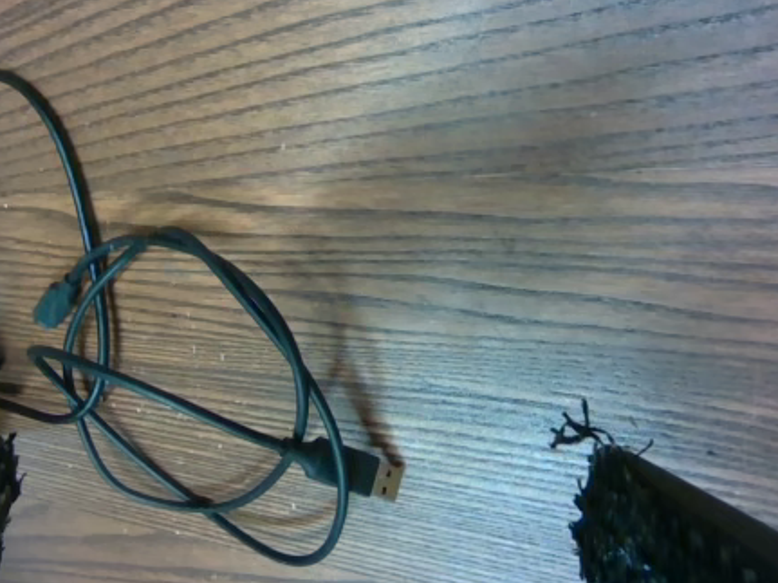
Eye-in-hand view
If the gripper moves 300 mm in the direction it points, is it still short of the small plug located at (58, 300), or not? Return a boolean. false
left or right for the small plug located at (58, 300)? Easy: left.
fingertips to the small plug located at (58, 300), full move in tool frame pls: Shift 105 mm left, 48 mm down and 145 mm forward.
